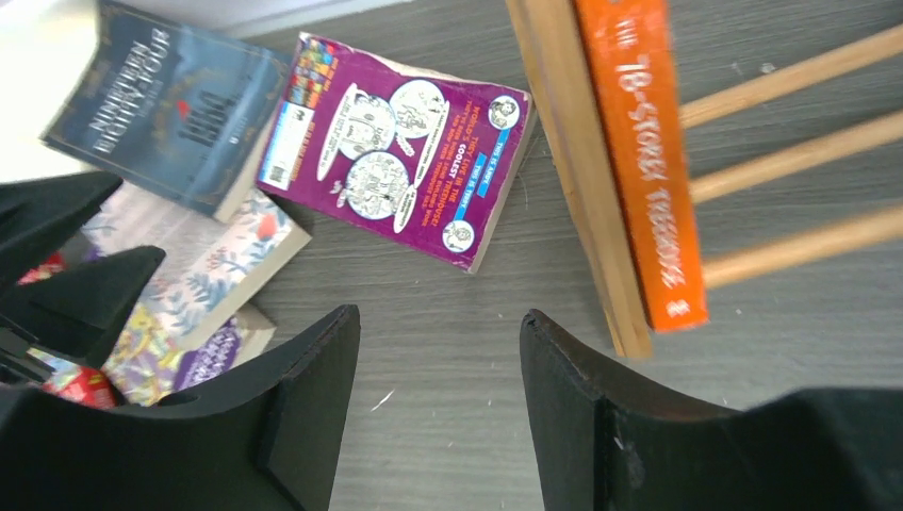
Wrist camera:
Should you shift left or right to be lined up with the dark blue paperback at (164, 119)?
left

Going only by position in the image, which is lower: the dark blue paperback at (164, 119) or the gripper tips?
the gripper tips

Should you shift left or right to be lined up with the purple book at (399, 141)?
left

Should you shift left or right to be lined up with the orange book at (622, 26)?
right

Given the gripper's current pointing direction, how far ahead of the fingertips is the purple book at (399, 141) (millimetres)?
205 millimetres

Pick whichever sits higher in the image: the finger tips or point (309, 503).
the finger tips

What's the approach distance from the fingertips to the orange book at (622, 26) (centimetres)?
5.0 centimetres

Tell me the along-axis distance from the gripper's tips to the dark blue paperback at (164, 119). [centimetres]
26.2 centimetres

